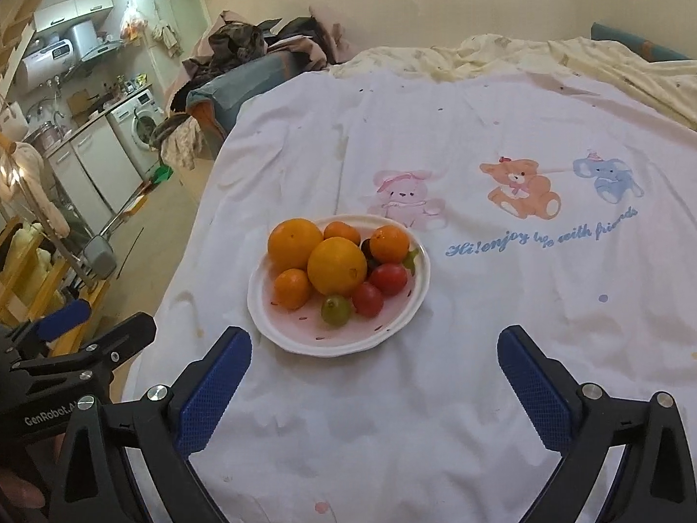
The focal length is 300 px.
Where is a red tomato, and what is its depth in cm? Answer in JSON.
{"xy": [390, 276], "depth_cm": 30.2}
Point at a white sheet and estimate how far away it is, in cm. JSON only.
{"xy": [411, 437], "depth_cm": 19.8}
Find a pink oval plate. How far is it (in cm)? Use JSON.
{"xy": [300, 331], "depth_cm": 28.8}
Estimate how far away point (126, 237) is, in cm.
155.9
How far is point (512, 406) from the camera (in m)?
0.19
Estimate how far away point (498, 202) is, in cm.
36.7
